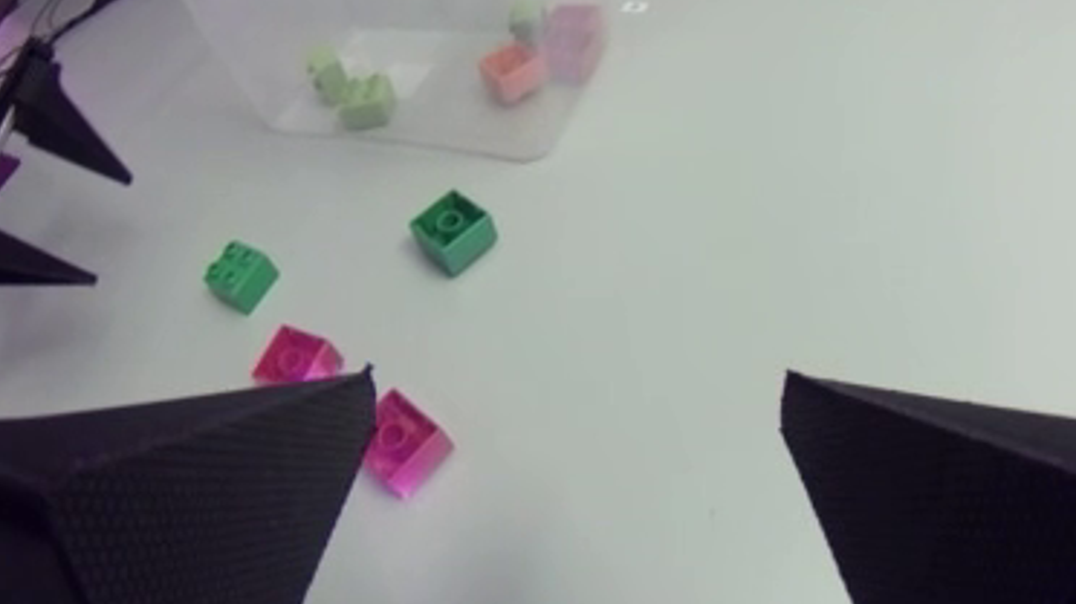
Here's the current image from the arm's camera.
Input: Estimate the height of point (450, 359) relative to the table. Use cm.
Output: 0.0 centimetres
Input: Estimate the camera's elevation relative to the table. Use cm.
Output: 25.3 centimetres
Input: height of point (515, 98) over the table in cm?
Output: 4.6 centimetres
